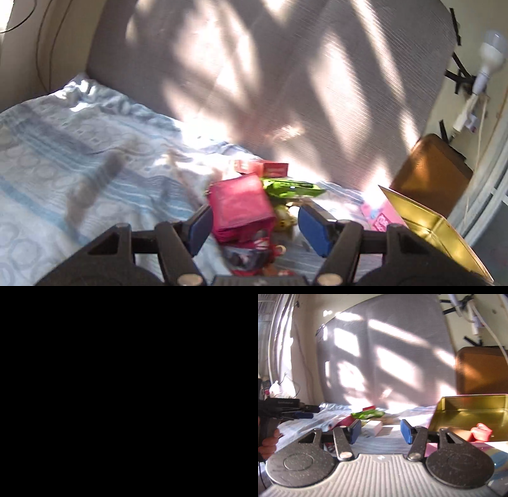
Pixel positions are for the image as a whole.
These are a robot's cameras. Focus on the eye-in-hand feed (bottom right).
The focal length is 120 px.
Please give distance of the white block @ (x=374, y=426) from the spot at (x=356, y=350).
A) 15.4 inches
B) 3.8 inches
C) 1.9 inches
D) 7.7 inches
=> A
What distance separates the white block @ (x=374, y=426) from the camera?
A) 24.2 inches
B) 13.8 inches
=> B
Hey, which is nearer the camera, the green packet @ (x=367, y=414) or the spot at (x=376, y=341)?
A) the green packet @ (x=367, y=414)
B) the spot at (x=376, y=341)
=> A
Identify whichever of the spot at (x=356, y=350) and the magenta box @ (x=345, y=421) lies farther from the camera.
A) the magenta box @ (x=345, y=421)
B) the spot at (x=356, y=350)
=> B
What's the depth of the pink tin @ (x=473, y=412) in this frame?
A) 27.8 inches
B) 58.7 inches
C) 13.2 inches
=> C
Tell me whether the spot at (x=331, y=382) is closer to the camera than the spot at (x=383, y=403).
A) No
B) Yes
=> A
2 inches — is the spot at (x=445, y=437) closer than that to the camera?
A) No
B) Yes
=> A
